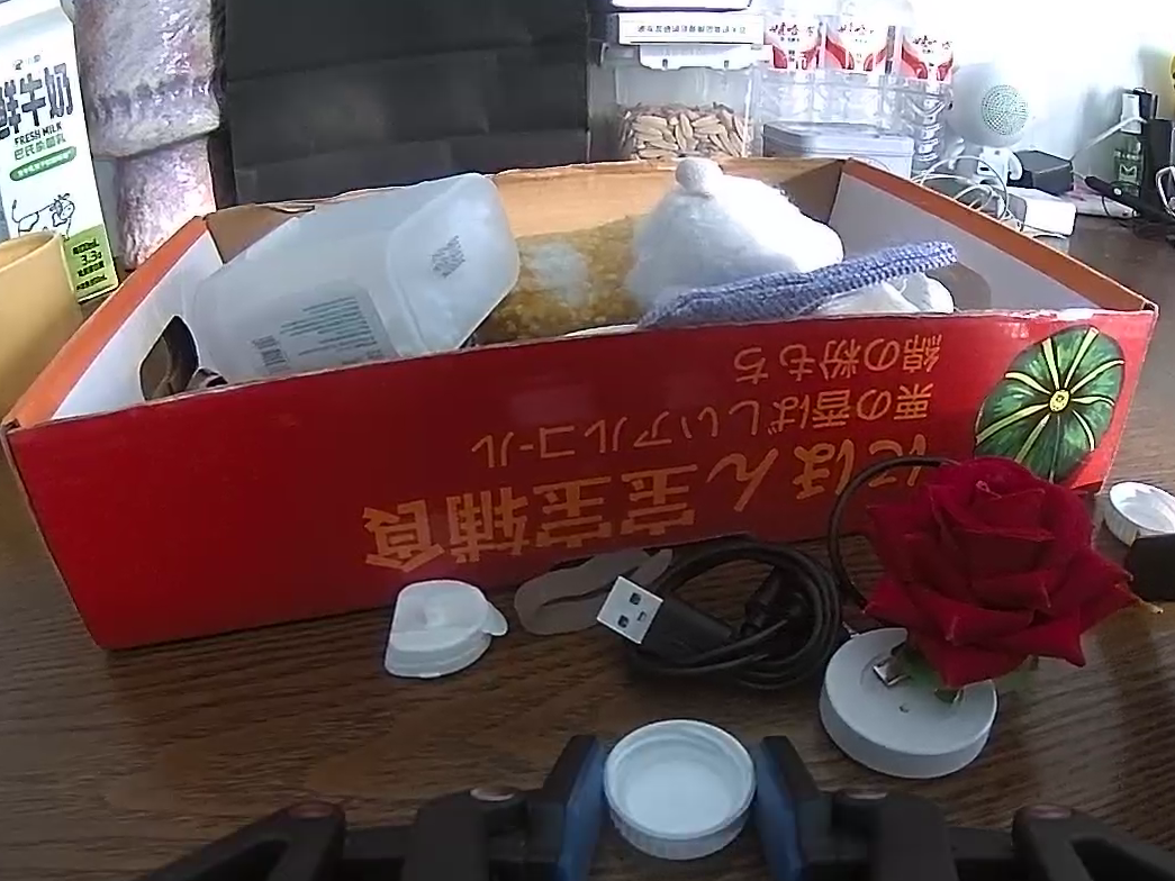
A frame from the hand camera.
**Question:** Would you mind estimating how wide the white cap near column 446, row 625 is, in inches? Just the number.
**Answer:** 1.1

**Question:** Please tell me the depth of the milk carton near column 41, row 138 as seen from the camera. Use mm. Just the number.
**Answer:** 382

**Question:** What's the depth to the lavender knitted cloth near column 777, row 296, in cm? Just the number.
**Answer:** 19.6

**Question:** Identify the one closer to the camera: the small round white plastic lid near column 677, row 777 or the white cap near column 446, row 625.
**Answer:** small round white plastic lid

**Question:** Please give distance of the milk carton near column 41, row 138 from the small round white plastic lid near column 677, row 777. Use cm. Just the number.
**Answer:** 57.3

